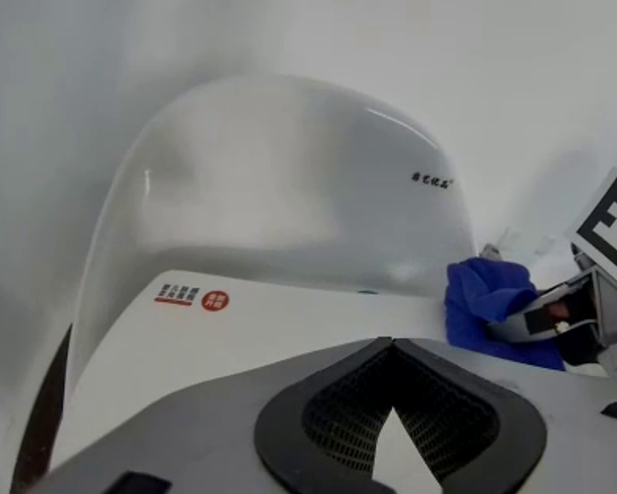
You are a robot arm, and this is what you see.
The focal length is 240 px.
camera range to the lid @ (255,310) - 205 millimeters
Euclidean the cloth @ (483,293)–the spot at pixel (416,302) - 79 millimeters
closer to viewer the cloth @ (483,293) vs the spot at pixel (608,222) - the spot at pixel (608,222)
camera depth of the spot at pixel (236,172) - 228 millimeters
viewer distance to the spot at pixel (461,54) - 347 millimeters
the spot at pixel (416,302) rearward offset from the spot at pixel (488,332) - 66 millimeters
